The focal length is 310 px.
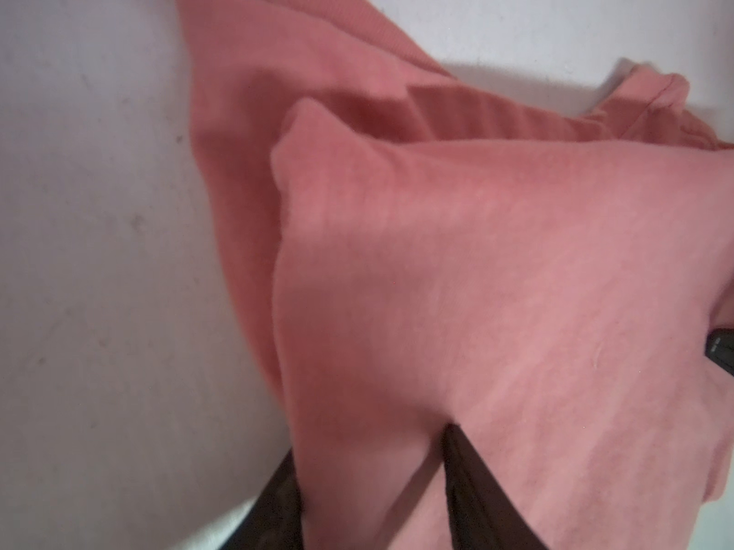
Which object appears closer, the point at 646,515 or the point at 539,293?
the point at 539,293

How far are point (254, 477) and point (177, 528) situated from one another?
0.021m

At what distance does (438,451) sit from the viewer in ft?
0.292

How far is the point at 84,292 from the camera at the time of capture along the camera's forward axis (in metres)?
0.074

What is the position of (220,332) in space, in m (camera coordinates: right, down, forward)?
(-0.040, 0.015, 0.086)

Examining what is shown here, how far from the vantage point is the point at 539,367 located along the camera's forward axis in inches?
3.93

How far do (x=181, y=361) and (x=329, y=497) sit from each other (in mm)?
50

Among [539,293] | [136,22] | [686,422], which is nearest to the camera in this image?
[136,22]

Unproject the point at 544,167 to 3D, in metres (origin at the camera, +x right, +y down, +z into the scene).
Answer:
(0.048, -0.027, 0.080)

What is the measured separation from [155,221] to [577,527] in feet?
0.582

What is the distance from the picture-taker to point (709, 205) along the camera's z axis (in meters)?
0.118

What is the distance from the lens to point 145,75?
0.072 metres

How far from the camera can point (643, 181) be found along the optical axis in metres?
0.096

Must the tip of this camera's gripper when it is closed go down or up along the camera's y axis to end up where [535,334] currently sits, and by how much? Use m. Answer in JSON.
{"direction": "up", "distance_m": 0.032}

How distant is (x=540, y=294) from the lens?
0.092 m

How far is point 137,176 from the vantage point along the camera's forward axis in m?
0.074

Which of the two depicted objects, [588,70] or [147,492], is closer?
[147,492]

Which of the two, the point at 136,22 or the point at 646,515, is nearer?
the point at 136,22

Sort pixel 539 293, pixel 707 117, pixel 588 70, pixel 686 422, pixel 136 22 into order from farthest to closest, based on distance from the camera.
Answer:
pixel 707 117 > pixel 686 422 > pixel 588 70 > pixel 539 293 > pixel 136 22

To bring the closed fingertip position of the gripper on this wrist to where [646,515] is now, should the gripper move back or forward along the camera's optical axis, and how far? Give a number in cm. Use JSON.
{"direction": "forward", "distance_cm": 4.7}

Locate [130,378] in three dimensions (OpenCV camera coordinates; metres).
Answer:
(-0.058, 0.024, 0.079)

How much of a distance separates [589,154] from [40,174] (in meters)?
0.135

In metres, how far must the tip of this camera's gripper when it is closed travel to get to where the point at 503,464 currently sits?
0.044

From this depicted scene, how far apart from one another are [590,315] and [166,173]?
0.134 m

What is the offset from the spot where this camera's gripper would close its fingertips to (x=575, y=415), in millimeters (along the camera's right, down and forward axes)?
(73, -1, 16)

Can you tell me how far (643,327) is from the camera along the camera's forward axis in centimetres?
12.1

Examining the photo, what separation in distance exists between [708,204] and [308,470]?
6.85 inches
